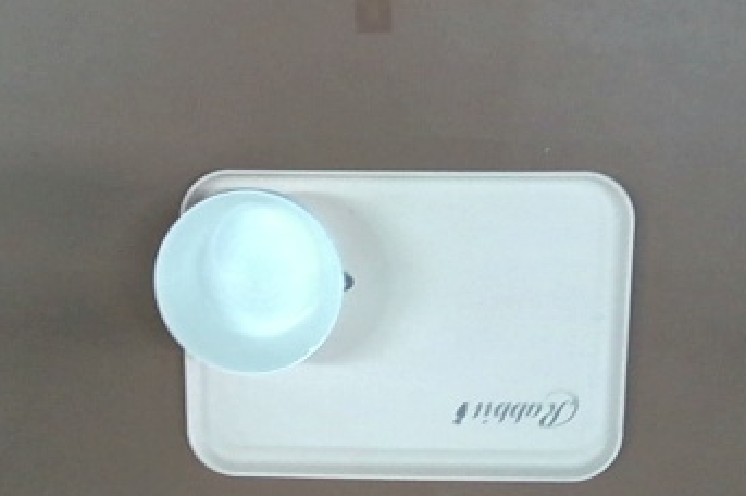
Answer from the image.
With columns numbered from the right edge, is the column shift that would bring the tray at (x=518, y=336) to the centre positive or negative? Positive
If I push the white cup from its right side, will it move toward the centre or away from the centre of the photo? Away from the centre
